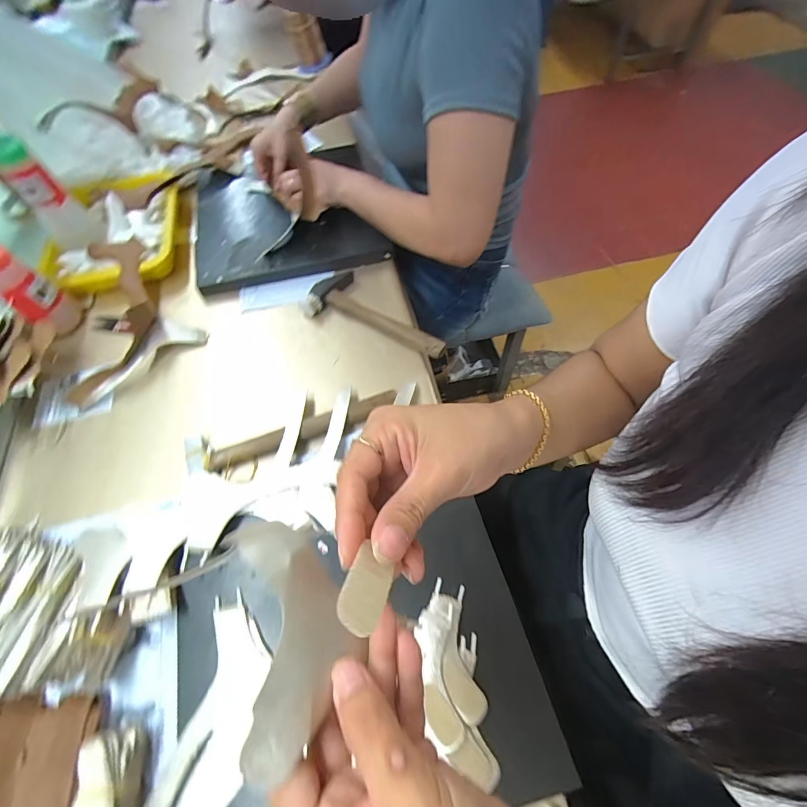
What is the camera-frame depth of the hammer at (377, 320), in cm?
56.8
